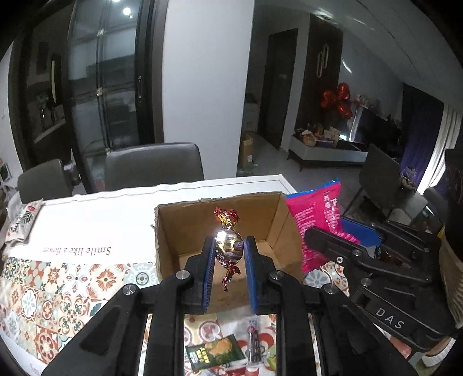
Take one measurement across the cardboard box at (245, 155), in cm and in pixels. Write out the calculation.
Real span ≈ 30.9 cm
Edge pixels: (245, 167), (246, 133)
Apparent span = √((246 − 245)² + (167 − 133)²) = 34 px
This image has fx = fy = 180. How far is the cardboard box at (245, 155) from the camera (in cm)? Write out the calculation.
Depth = focal length × real span ÷ apparent span = 180 × 30.9 ÷ 34 = 163.6 cm
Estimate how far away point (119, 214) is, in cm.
44.7
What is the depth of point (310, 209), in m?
0.147
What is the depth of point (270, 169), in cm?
224.7
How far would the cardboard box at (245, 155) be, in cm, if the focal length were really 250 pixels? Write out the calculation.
Depth = focal length × real span ÷ apparent span = 250 × 30.9 ÷ 34 = 227.2 cm
